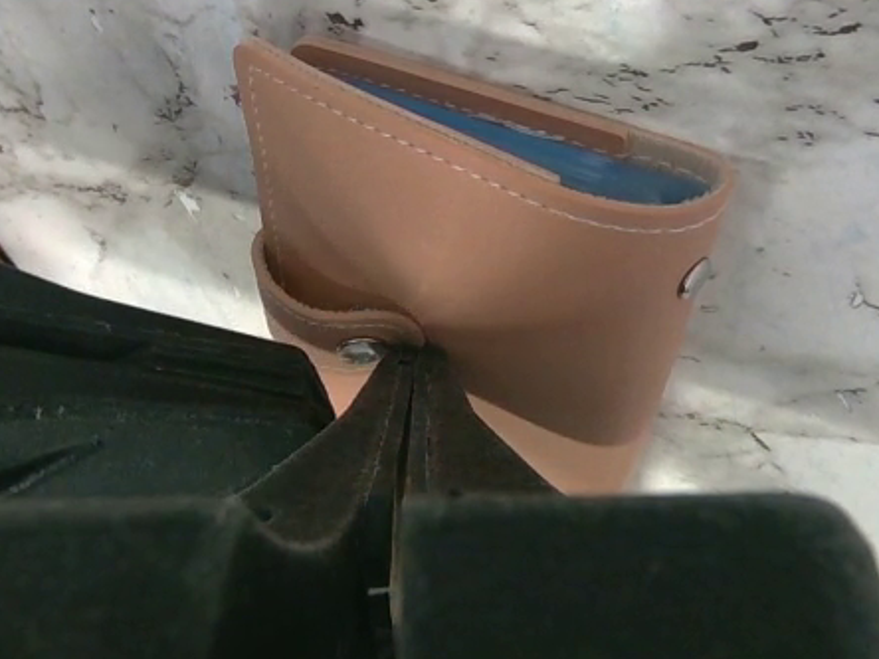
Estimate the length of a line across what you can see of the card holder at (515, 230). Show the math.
Real size ≈ 7.7 cm
Opposite edges: (259, 198), (681, 334)
Size in pixels = √((681 - 259)² + (334 - 198)²) = 443 px
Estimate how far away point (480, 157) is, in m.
0.11
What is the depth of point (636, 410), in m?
0.14
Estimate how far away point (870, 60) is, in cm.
8.9
